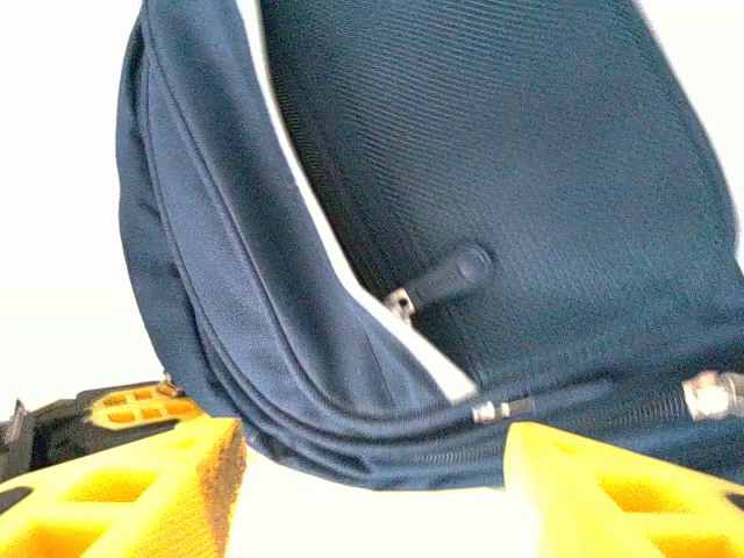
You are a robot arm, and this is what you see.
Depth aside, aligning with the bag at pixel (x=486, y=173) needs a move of 3.7 cm right and 3.5 cm up.
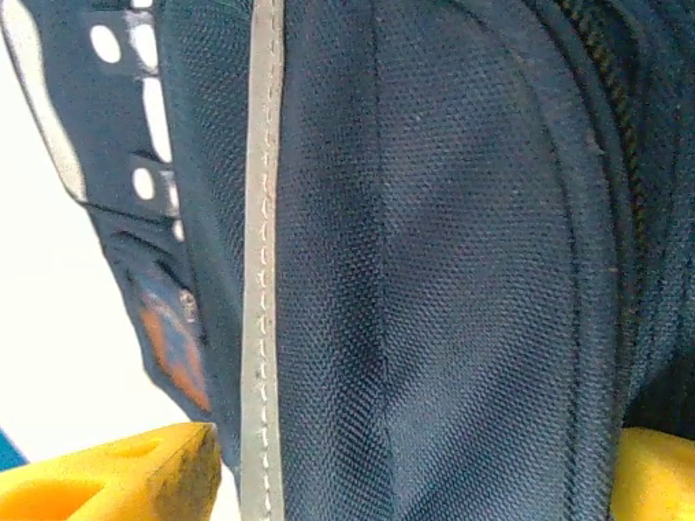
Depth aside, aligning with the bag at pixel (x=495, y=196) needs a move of 1.1 cm right and 4.5 cm up.
